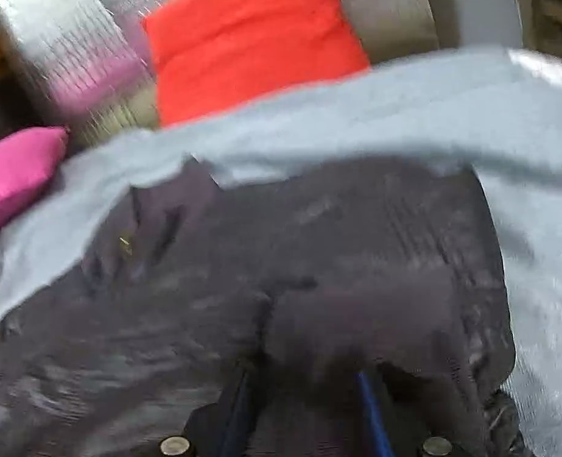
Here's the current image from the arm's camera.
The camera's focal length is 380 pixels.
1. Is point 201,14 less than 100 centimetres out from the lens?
yes
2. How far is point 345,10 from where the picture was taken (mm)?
690 millimetres from the camera.
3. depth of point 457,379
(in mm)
The depth is 106 millimetres.
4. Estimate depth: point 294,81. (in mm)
Around 584 millimetres.
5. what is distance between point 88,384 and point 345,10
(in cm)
Around 79.3 centimetres.
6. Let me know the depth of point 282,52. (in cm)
Depth: 59.1 centimetres.
